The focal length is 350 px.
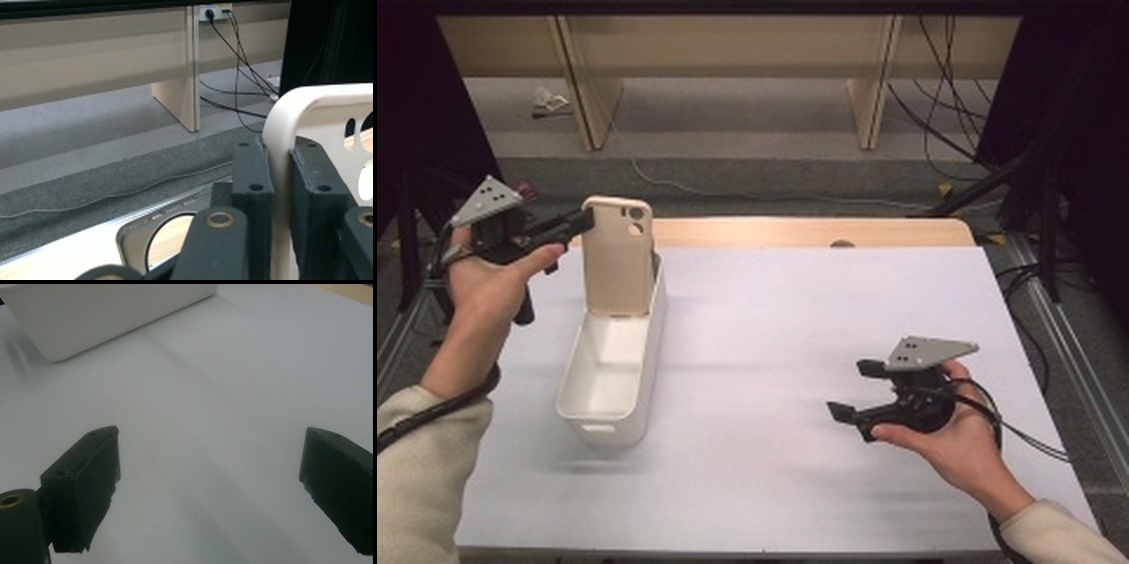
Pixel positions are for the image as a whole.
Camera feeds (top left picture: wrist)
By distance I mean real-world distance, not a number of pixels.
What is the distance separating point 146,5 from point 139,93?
135.9 cm

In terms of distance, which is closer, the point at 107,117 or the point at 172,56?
the point at 172,56

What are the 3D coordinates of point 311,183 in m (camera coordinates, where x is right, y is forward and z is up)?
(0.029, 0.078, -0.010)

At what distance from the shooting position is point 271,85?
2.00m

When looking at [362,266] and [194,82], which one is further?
[194,82]

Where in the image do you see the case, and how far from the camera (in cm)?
[354,157], 15.0 cm

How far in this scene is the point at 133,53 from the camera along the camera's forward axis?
62.49 inches

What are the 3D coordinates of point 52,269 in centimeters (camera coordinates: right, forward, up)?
(-14.7, 41.6, -14.5)

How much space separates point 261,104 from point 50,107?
127.3 centimetres

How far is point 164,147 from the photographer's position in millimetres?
1808

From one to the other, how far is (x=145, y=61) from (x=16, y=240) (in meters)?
0.87

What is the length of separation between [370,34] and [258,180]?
1.45 m

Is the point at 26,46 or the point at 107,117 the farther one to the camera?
the point at 107,117

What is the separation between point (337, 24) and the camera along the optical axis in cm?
134.2

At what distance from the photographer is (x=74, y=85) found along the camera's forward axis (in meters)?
1.56

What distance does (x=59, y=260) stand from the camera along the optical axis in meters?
0.43

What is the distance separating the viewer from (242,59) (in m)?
1.78

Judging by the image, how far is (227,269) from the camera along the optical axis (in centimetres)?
5.7
